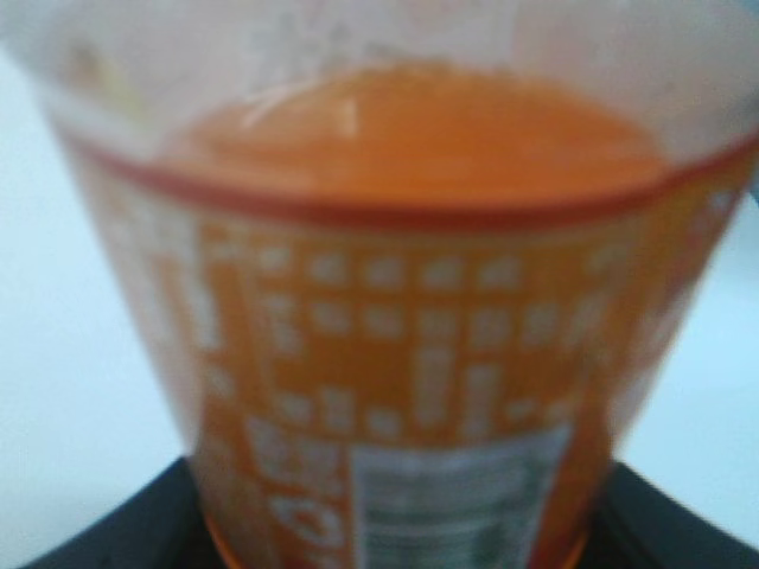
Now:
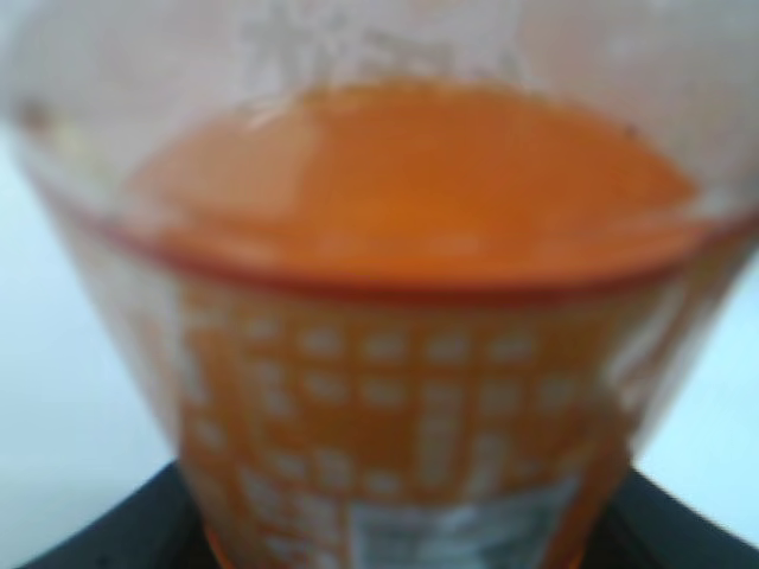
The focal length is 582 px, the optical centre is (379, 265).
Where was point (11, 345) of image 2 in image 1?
[56, 329]
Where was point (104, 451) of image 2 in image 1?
[149, 428]
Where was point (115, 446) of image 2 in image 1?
[159, 424]
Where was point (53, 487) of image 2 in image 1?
[101, 461]
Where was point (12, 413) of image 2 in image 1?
[59, 391]
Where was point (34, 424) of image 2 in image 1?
[81, 403]
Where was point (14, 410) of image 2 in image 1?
[61, 389]
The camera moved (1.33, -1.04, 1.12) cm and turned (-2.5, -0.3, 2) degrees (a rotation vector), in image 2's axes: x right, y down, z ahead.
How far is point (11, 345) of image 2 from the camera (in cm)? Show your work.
In image 1: (56, 329)
Lens distortion: small
Without the rotation = (56, 329) rotated by (2.5, 0.3, -2) degrees = (63, 314)
Parallax in x = 63 - 11 = 52 px
Pixels from centre = 63 - 379 = -316 px
Depth = (focal length * move right - pixels from centre * move ahead) / parallax = (582 * 1.33 - (-316) * 1.12) / 52 = (774.06 - (-353.92)) / 52 = 1127.98 / 52 = 21.7 cm
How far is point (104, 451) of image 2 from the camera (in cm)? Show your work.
In image 1: (149, 428)
Lens distortion: small
Without the rotation = (149, 428) rotated by (2.5, 0.3, -2) degrees = (160, 408)
Parallax in x = 160 - 104 = 56 px
Pixels from centre = 160 - 379 = -219 px
Depth = (focal length * move right - pixels from centre * move ahead) / parallax = (582 * 1.33 - (-219) * 1.12) / 56 = (774.06 - (-245.28)) / 56 = 1019.34 / 56 = 18.2 cm
